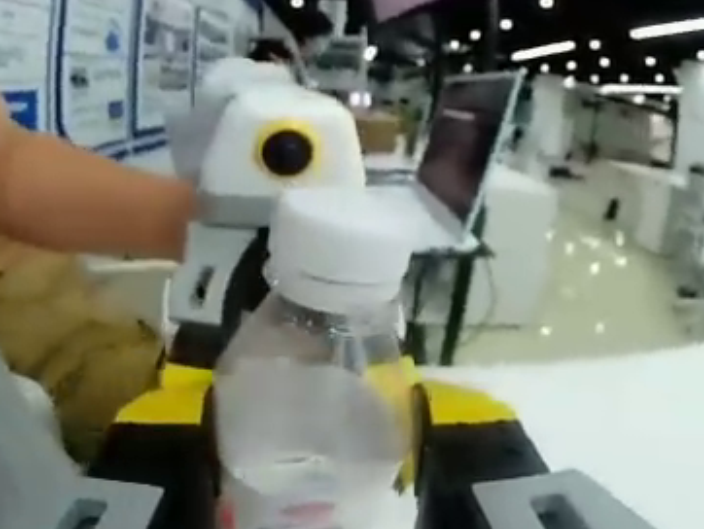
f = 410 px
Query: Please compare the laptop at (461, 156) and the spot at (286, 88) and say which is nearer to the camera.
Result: the spot at (286, 88)
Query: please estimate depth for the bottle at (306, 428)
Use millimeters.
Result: 90 millimeters
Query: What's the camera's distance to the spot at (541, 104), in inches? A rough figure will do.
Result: 170 inches
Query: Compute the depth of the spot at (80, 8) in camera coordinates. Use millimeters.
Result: 1355 millimeters
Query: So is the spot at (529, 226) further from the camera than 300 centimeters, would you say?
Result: no
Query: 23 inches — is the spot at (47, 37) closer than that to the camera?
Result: no
